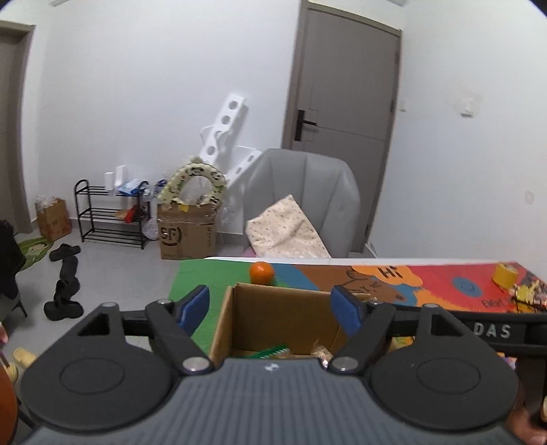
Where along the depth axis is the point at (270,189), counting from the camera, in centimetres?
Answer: 101.4 cm from the camera.
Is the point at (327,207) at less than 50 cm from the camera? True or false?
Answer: false
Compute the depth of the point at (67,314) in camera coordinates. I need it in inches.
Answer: It's roughly 39.6 in from the lens.
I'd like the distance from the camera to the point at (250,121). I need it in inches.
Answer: Around 67.2 in.
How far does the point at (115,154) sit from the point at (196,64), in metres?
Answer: Just about 0.923 m.
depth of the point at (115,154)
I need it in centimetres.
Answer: Estimated at 167.1 cm.
